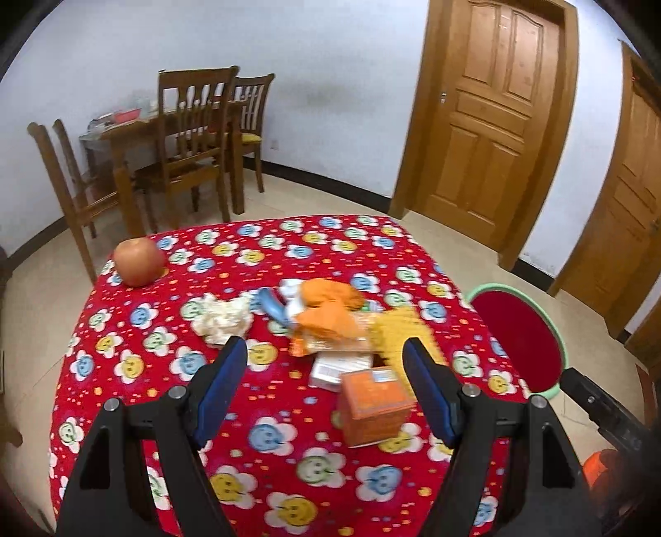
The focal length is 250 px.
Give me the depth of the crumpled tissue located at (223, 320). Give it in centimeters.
21.5 centimeters

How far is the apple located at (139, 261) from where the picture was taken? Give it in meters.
0.265 meters

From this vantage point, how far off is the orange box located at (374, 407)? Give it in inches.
6.0 inches

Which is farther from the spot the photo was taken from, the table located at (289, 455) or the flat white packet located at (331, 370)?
the flat white packet

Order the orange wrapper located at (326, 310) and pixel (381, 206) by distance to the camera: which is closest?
the orange wrapper located at (326, 310)

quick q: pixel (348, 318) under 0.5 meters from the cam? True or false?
true

